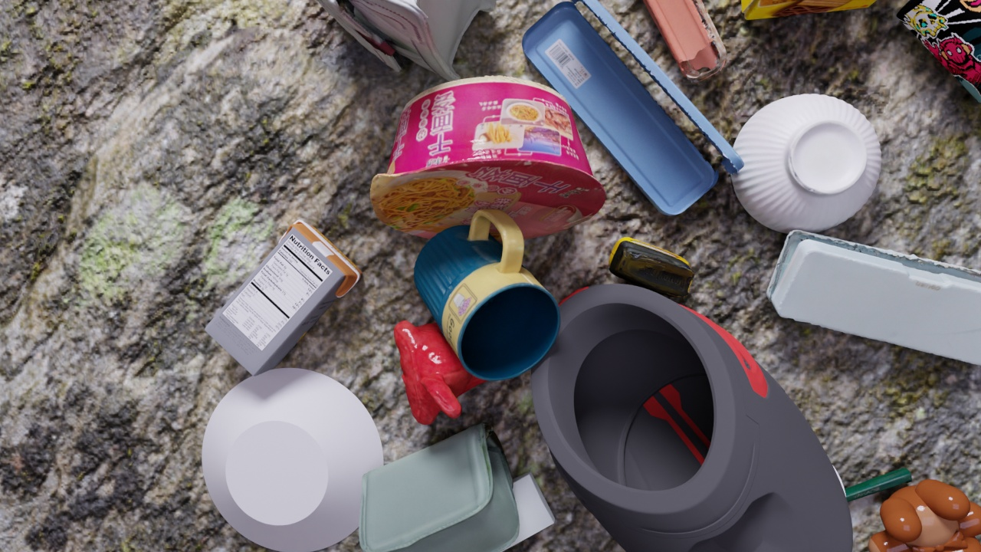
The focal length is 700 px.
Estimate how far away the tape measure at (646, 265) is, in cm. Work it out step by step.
Edge pixels: (610, 252), (691, 283)
Actual span ≈ 7.2 cm
Apparent span = √((691 - 610)² + (283 - 252)²) = 87 px
Depth = focal length · actual span / apparent span = 700 · 7.2 / 87 = 57.9 cm
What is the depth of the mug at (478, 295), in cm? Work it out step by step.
Edge pixels: (448, 227), (526, 371)
Actual span ≈ 12.5 cm
Apparent span = √((526 - 448)² + (371 - 227)²) = 164 px
Depth = focal length · actual span / apparent span = 700 · 12.5 / 164 = 53.4 cm
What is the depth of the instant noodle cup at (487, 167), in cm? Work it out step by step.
Edge pixels: (370, 189), (605, 190)
Actual span ≈ 18.4 cm
Apparent span = √((605 - 370)² + (190 - 189)²) = 235 px
Depth = focal length · actual span / apparent span = 700 · 18.4 / 235 = 54.8 cm
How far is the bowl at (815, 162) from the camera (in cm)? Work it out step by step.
Edge pixels: (731, 176), (879, 175)
Actual span ≈ 12.0 cm
Apparent span = √((879 - 731)² + (176 - 175)²) = 148 px
Depth = focal length · actual span / apparent span = 700 · 12.0 / 148 = 56.8 cm
